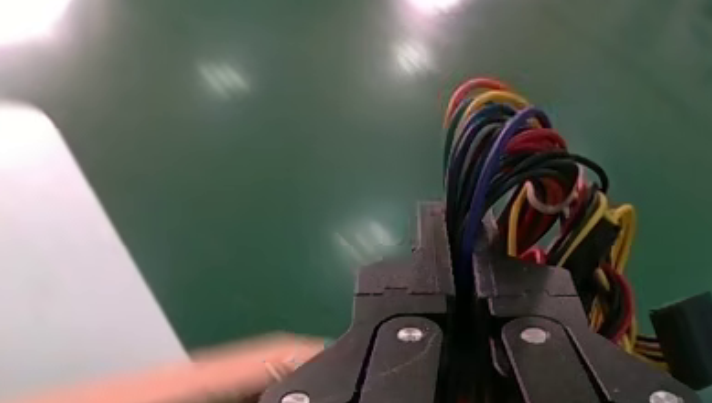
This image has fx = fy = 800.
At what distance from the camera does the point at (394, 325) appear?
Approximately 11.9 centimeters.

What distance is there between the point at (53, 292) and the point at (134, 328)?
The distance is about 10.1 centimeters.

The point at (571, 350) and the point at (53, 292): which one is nearer to the camera?
It looks like the point at (571, 350) is nearer.

Which one's nearer, the point at (107, 330) or the point at (403, 295)?
The point at (403, 295) is nearer the lens.

Figure out the depth difference between the point at (134, 328) and the closer point at (401, 347)
Just about 77.5 centimeters.

